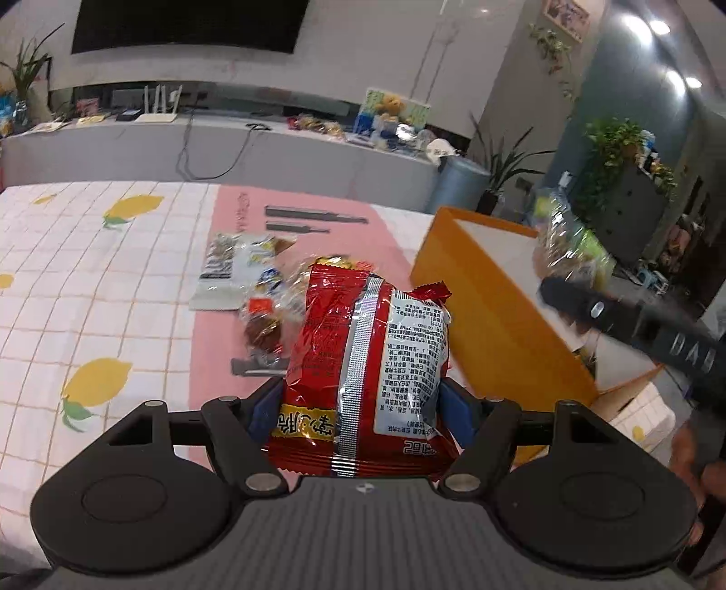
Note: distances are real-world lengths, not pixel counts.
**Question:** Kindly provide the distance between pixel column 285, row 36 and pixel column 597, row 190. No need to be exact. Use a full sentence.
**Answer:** Pixel column 597, row 190 lies at a distance from pixel column 285, row 36 of about 2.4 m.

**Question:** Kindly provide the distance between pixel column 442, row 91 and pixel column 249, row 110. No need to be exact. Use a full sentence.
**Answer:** Pixel column 249, row 110 lies at a distance from pixel column 442, row 91 of about 1.1 m.

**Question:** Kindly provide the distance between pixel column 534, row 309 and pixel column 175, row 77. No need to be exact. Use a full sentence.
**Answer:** Pixel column 175, row 77 lies at a distance from pixel column 534, row 309 of about 1.8 m.

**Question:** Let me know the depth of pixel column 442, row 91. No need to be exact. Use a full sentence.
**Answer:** Seen from the camera, pixel column 442, row 91 lies at a depth of 1.6 m.

